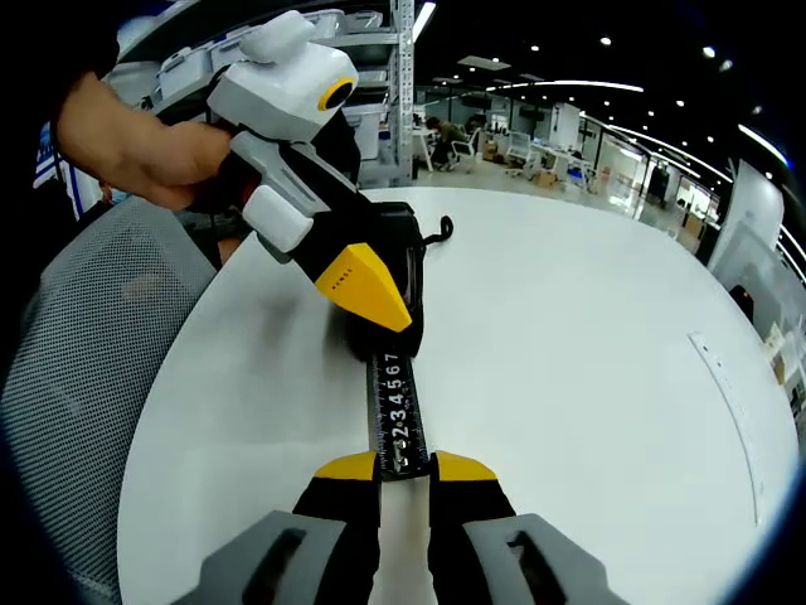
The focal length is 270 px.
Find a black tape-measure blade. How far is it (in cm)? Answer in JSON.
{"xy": [393, 391], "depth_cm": 14.0}
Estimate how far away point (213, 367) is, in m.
0.168
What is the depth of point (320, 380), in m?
0.167
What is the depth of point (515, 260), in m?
0.282
